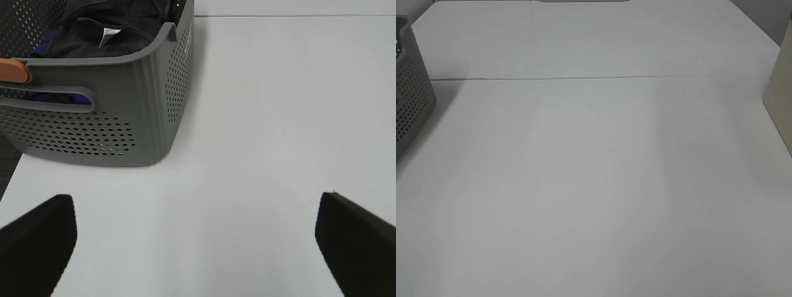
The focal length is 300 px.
the bunched dark towel at (112, 28) position wrt fingertips	Left: 12.2 centimetres, up: 5.9 centimetres, forward: 39.1 centimetres.
